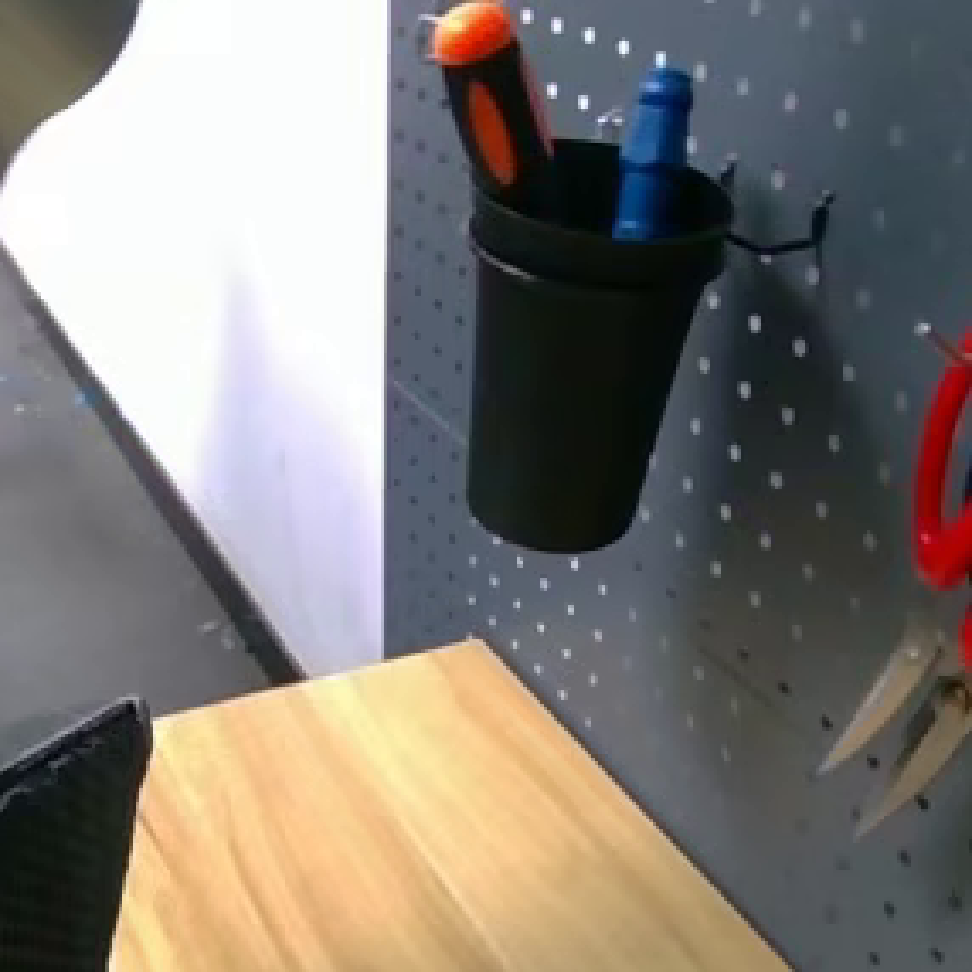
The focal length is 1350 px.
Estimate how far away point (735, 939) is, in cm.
53.5
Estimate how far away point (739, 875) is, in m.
0.58
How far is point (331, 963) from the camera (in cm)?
52.6
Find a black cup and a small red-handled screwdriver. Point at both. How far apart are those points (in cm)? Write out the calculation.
Black cup: pixel (582, 314), depth ≈ 40.0 cm
Small red-handled screwdriver: pixel (477, 49), depth ≈ 36.1 cm
Gap across the image ≈ 7.0 cm
Depth gap = 40.0 − 36.1 = 3.9 cm
Straight-line distance = √(gap across the image² + depth gap²) = √(7.0² + 3.9²) = 8.0 cm
